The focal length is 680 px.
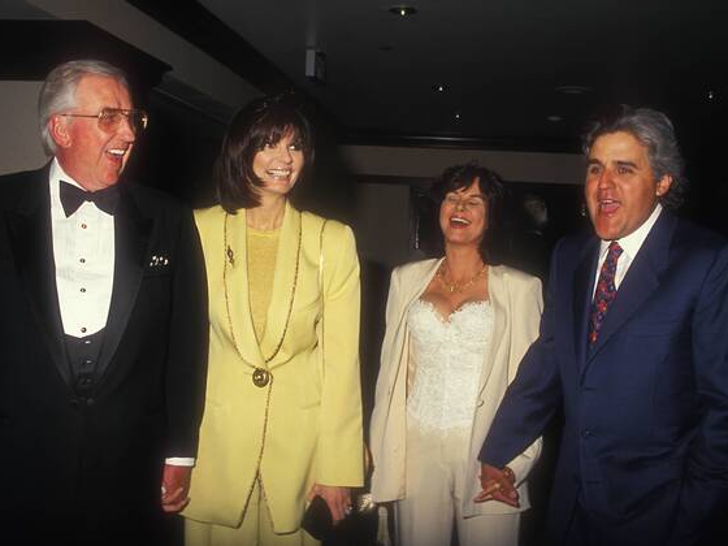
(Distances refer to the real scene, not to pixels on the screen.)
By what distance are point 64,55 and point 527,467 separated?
3235 millimetres

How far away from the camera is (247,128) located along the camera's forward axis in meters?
2.16

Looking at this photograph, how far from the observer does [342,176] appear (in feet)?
38.1

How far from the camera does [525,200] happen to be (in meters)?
11.7

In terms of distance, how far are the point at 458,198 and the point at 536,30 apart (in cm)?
326

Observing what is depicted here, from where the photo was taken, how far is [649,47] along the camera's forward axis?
5.89 m

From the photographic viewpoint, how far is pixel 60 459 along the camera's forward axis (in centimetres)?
179

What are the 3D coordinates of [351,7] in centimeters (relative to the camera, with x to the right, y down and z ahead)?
(-9, -199, 508)

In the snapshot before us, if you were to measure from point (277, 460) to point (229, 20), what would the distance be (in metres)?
4.37

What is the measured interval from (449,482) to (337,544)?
143 centimetres

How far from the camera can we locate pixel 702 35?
5.54 metres

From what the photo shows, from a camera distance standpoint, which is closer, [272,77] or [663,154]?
[663,154]

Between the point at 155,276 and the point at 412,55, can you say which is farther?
the point at 412,55

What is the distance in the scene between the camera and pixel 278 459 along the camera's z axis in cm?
211

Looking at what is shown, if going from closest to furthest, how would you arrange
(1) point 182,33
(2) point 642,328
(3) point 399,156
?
(2) point 642,328
(1) point 182,33
(3) point 399,156

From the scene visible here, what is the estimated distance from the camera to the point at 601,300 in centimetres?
208

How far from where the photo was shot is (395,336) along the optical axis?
2810 mm

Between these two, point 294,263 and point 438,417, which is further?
point 438,417

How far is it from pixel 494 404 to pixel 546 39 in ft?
13.6

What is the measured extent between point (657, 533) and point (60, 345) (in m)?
1.72

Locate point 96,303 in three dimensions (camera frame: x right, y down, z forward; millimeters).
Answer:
(-721, 82, 1836)

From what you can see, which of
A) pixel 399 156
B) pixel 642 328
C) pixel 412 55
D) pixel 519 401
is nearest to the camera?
pixel 642 328

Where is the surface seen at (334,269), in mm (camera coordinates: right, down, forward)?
(-94, -10, 2188)
